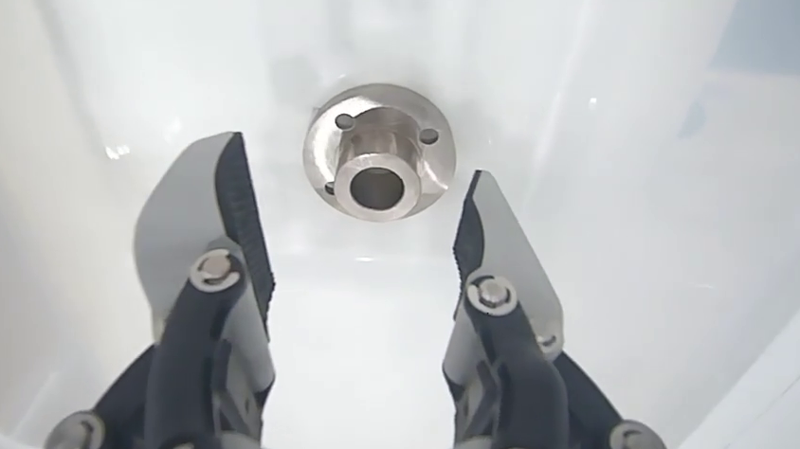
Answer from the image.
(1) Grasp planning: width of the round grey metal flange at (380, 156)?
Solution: Just about 5 cm.
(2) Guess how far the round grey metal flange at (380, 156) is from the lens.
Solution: Roughly 15 cm from the viewpoint.
